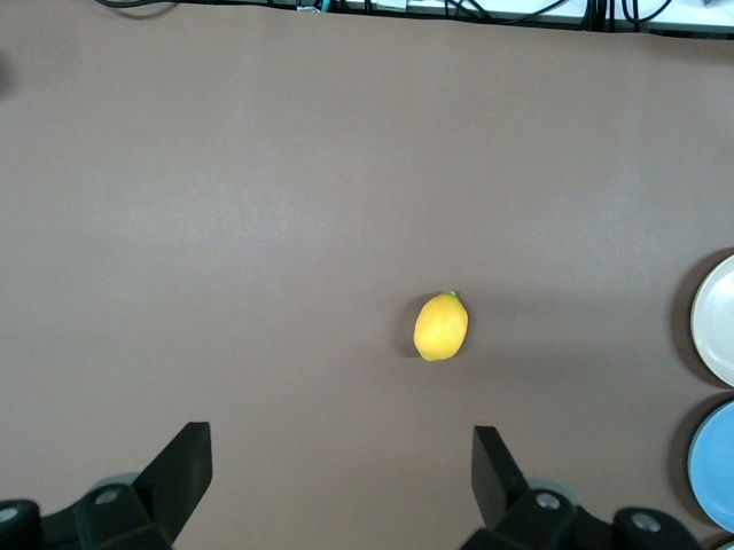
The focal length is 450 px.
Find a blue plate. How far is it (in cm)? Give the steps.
Location: (712, 447)
Endpoints: (711, 414), (711, 518)
Span in pixels = 518 - 414 = 104 px
Real span ≈ 14.4 cm
Depth = focal length · real span / span in pixels = 450 · 14.4 / 104 = 62.3 cm
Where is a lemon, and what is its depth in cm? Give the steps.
Location: (442, 321)
Endpoints: (440, 295), (440, 359)
Span in pixels = 359 - 295 = 64 px
Real span ≈ 8.1 cm
Depth = focal length · real span / span in pixels = 450 · 8.1 / 64 = 57.0 cm
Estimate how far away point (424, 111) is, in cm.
59.0
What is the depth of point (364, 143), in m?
0.591
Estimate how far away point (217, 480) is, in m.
0.611
